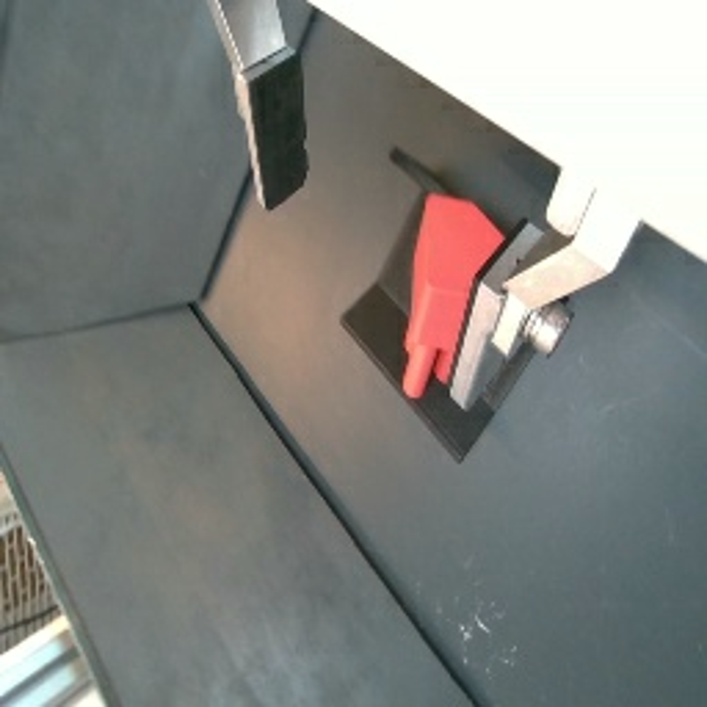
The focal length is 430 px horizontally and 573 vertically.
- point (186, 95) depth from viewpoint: 37.4 cm
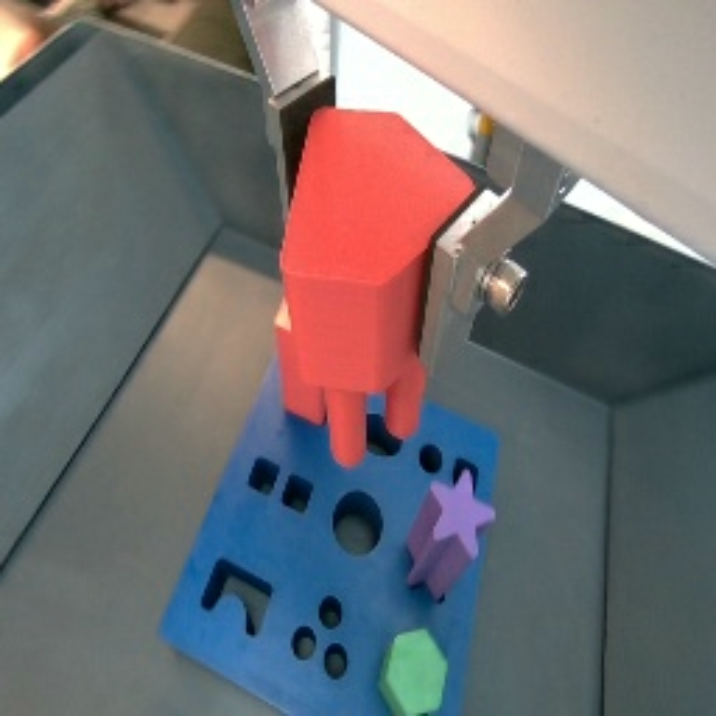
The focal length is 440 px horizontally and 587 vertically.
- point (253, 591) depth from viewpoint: 39.3 cm
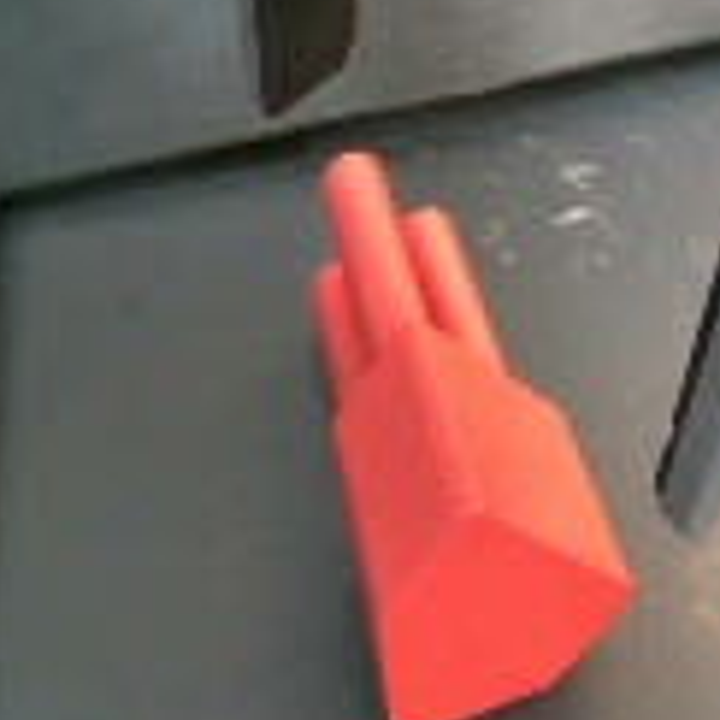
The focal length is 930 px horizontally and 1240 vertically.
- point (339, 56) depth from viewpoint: 18.0 cm
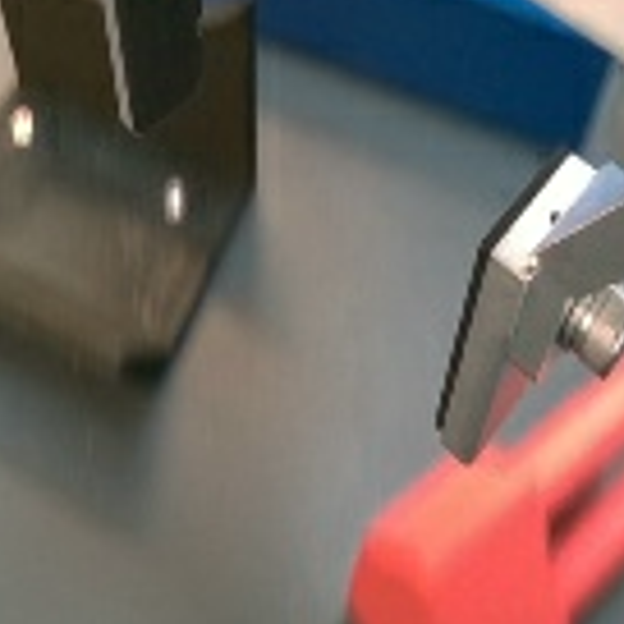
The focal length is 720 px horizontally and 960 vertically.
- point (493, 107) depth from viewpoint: 33.2 cm
